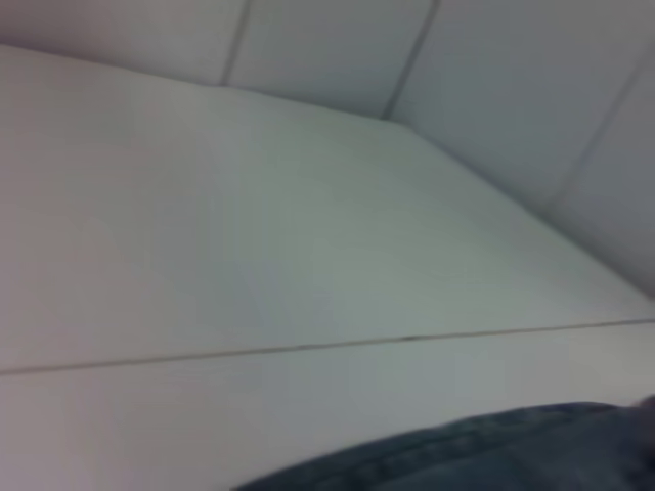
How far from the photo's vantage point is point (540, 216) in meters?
0.971

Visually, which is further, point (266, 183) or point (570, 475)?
point (266, 183)

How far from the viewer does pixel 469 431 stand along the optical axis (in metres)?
0.411

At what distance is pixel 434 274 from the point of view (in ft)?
2.041

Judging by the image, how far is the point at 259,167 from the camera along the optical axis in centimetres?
70.8

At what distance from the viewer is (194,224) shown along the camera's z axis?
1.739ft

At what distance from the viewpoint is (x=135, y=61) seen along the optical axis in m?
0.867

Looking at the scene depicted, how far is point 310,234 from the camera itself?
597 mm

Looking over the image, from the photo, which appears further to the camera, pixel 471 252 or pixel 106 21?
pixel 106 21

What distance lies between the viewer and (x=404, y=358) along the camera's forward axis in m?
0.466

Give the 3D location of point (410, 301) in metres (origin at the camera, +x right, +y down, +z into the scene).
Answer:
(0.080, 0.047, 0.553)

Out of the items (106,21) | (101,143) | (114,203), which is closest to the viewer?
(114,203)

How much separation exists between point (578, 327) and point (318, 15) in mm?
629

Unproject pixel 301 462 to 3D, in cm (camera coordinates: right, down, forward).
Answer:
(-1.0, 11.3, 33.1)

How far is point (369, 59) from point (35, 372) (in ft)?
2.957

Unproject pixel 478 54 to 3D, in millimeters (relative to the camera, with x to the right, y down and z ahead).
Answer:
(268, -330, 1069)

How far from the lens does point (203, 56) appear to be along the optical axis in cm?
91.7

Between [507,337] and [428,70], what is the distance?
0.714 meters

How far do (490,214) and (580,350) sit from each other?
0.318 m

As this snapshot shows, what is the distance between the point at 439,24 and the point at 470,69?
0.378ft

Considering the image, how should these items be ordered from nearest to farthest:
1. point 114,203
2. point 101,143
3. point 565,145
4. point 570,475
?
point 570,475, point 114,203, point 101,143, point 565,145

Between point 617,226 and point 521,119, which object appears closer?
point 617,226

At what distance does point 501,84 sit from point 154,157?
64.5 cm
